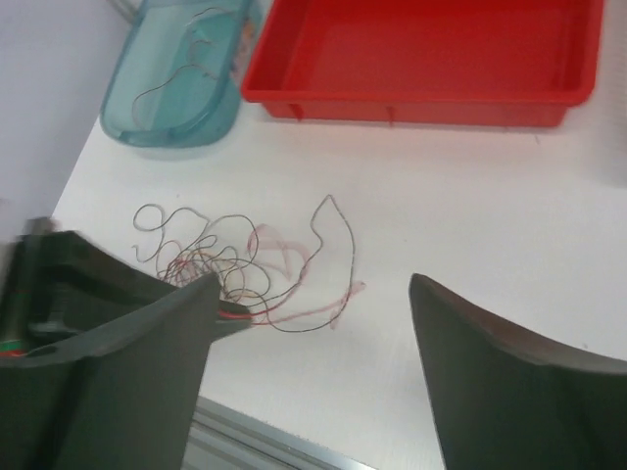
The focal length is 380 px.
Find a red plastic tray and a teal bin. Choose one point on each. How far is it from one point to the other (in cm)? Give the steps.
Red plastic tray: at (493, 63), depth ≈ 52.2 cm
Teal bin: at (172, 93), depth ≈ 72.9 cm
Gap across the image ≈ 52.2 cm
Depth gap = 72.9 − 52.2 = 20.7 cm
Total distance = √(gap across the image² + depth gap²) = √(52.2² + 20.7²) = 56.2 cm
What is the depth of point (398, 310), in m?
0.461
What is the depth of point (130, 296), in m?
0.187
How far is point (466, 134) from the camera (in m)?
0.507
